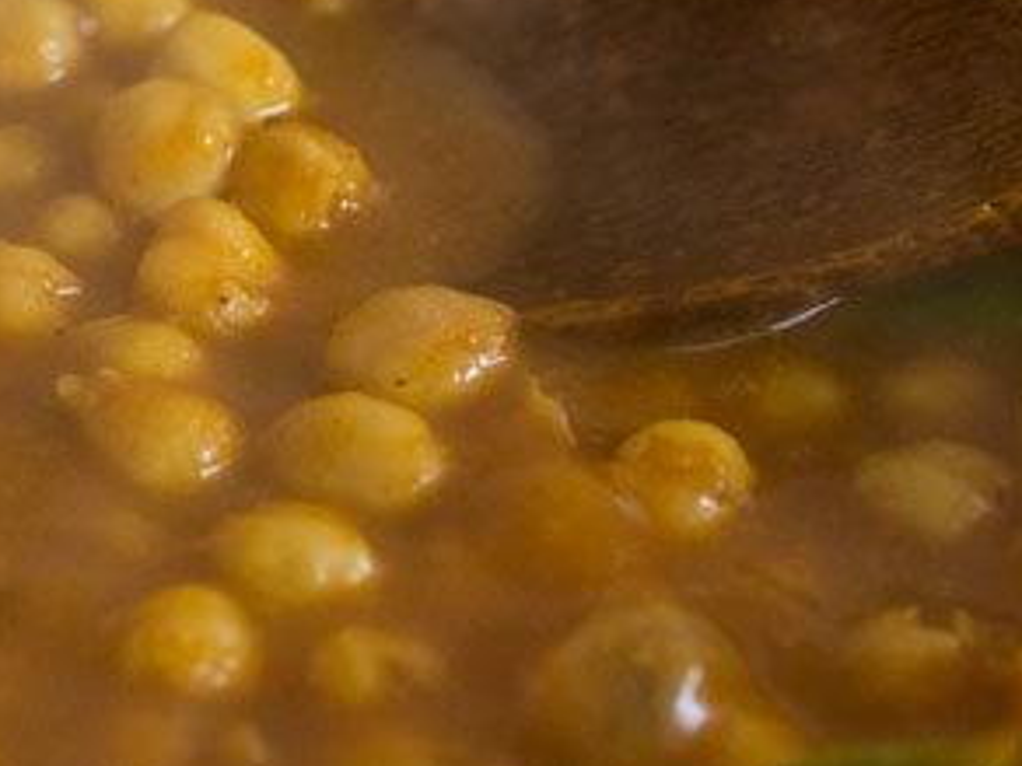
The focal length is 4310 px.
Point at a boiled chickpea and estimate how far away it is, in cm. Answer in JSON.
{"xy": [358, 452], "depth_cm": 28.9}
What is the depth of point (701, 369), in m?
0.301
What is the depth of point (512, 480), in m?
0.289
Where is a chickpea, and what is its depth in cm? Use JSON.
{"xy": [425, 344], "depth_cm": 29.4}
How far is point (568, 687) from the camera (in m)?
0.275
